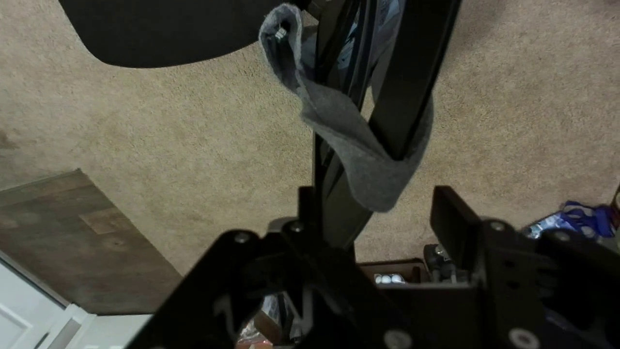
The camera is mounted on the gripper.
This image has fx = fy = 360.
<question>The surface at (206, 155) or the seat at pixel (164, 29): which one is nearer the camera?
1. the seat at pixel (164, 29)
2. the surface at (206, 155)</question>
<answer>1.</answer>
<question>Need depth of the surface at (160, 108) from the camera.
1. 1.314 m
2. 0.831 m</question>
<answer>1.</answer>
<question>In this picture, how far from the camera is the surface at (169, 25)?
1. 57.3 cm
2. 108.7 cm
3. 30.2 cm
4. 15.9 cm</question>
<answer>1.</answer>
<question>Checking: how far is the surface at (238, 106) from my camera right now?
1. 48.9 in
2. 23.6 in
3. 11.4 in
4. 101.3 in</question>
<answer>1.</answer>
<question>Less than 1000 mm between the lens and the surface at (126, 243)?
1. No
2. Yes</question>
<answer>1.</answer>
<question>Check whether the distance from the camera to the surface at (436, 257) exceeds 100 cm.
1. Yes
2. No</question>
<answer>1.</answer>
